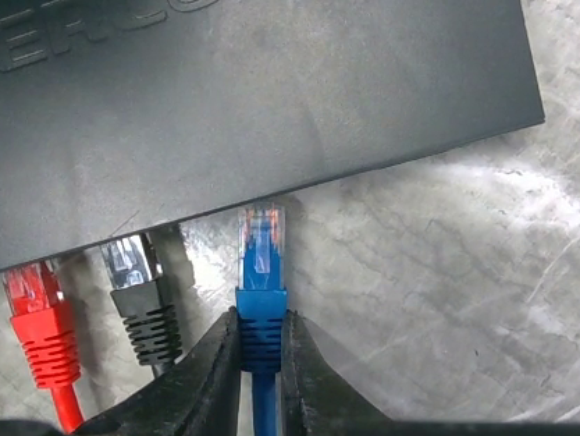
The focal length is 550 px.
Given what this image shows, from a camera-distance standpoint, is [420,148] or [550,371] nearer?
[420,148]

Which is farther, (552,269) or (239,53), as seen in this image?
(552,269)

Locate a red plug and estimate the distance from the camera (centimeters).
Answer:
(36, 302), 14.2 centimeters

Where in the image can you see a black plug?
(134, 277)

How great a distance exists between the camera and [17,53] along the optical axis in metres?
0.13

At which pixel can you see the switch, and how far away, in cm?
(174,81), 12.5 cm

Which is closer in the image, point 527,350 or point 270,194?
point 270,194

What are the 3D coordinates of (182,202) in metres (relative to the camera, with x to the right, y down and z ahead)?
(-0.025, -0.003, 0.127)

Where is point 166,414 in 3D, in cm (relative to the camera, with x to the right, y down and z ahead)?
(-1.8, 2.9, 7.9)

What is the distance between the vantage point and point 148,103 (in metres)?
0.13

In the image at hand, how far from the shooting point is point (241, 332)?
5.47 inches

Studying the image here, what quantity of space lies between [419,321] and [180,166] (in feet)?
0.25

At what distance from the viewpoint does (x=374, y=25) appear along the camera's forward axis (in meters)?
0.12

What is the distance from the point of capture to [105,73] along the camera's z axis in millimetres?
126

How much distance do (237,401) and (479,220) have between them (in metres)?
0.08

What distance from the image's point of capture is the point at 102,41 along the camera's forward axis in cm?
12.6

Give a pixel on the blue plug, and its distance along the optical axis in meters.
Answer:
[266,241], 0.138 meters

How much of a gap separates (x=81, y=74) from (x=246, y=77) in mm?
39

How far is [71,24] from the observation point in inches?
4.96

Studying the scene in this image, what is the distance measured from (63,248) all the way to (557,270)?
0.13m

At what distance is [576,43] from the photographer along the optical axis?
140 mm
